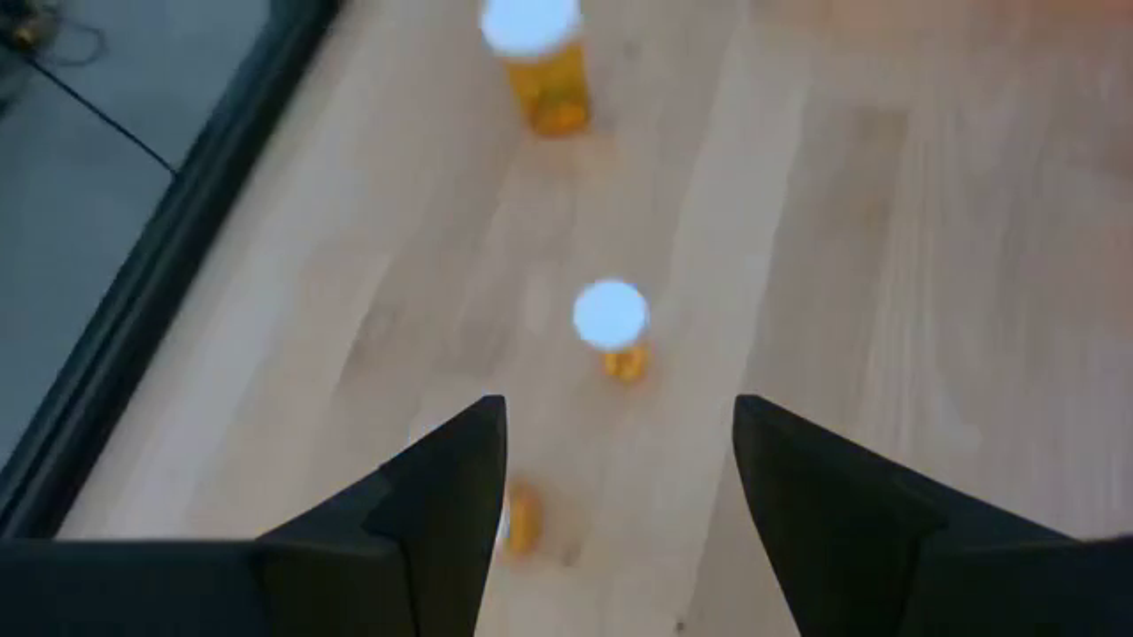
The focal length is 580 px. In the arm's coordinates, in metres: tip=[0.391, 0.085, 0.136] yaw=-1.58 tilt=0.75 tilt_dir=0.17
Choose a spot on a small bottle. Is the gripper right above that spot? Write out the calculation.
Small bottle: pixel (533, 27)
Where the gripper would land: (652, 494)
Gap right in the image ~ -0.039 m
Gap up in the image ~ 0.190 m
Image right, in the arm's axes = (cos(yaw), sin(yaw)) = (cos(-1.58), sin(-1.58)) = (-0.009, -1.000)
Image up, in the arm's axes = (-sin(yaw), cos(yaw)) = (1.000, -0.009)
Move = gap right * image right + gap up * image up = -0.039 * (-0.009, -1.000) + 0.190 * (1.000, -0.009) = (0.190, 0.037) m
New position = tip + move = (0.391, 0.085) + (0.190, 0.037) = (0.581, 0.122) m
Length of the move = sqrt(0.190**2 + 0.037**2) = 0.194 m
Lined up (within 0.02 m)? 0.194 >= 0.02, so no
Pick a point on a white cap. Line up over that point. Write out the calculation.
White cap: pixel (611, 308)
Where the gripper would land: (652, 494)
Gap right in the image ~ -0.009 m
Gap up in the image ~ 0.058 m
Image right, in the arm's axes = (cos(yaw), sin(yaw)) = (cos(-1.58), sin(-1.58)) = (-0.009, -1.000)
Image up, in the arm's axes = (-sin(yaw), cos(yaw)) = (1.000, -0.009)
Move = gap right * image right + gap up * image up = -0.009 * (-0.009, -1.000) + 0.058 * (1.000, -0.009) = (0.058, 0.008) m
New position = tip + move = (0.391, 0.085) + (0.058, 0.008) = (0.449, 0.093) m
Length of the move = sqrt(0.058**2 + 0.008**2) = 0.059 m
Already lined up (within 0.02 m)? 0.059 >= 0.02, so no
